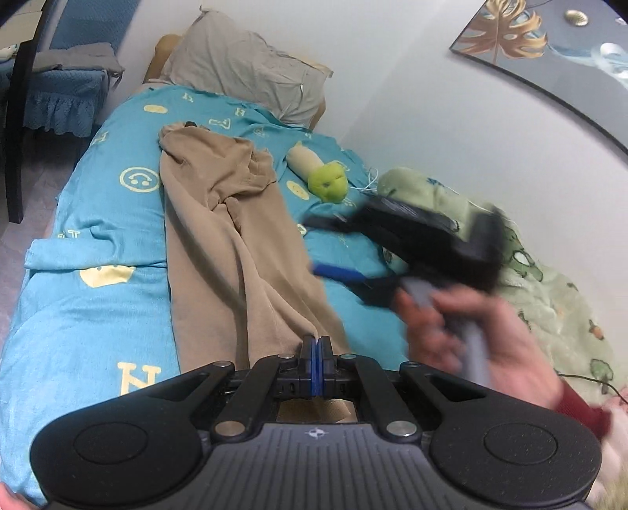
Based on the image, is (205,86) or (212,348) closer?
(212,348)

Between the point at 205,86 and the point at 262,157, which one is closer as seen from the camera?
the point at 262,157

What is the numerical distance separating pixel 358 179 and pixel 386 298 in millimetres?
929

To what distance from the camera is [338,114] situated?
146.1 centimetres

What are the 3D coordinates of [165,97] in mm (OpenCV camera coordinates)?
(-460, -534, 683)

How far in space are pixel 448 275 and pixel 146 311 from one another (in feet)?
0.976

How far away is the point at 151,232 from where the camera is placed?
0.346 meters

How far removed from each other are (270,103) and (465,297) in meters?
1.157

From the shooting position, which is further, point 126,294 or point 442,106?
point 442,106

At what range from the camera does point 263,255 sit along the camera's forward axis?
0.404 m

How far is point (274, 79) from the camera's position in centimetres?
100.7

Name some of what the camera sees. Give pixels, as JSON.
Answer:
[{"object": "trousers", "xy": [236, 251]}]

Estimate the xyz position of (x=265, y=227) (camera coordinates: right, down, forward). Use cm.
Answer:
(-8.4, -7.4, 46.1)

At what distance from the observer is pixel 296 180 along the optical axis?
751 millimetres

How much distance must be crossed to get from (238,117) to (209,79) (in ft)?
0.970

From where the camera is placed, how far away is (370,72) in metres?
1.317

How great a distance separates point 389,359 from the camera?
0.463 meters

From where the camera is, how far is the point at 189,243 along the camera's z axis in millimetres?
334
